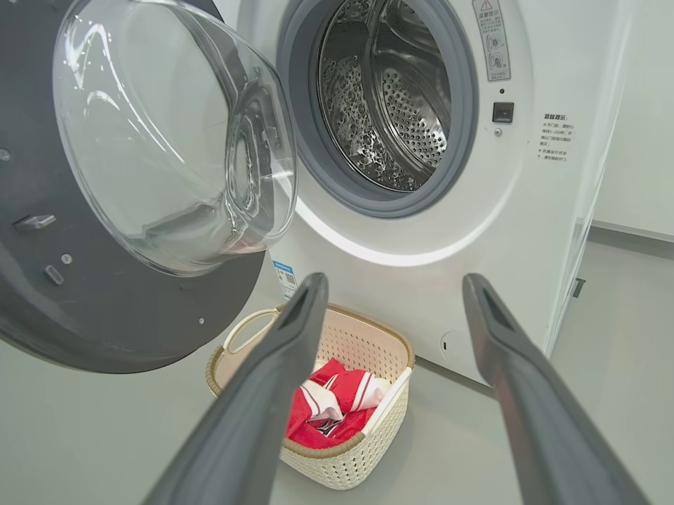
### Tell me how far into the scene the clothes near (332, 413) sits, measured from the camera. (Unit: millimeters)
483

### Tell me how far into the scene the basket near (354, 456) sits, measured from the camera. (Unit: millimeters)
399

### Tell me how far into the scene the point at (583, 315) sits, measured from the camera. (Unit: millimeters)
678

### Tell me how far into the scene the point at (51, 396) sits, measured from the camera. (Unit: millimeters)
728

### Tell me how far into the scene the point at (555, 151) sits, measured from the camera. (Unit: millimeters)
327

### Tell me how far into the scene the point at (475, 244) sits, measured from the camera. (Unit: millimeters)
430

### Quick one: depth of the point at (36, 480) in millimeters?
563

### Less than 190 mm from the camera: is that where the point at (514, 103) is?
No.

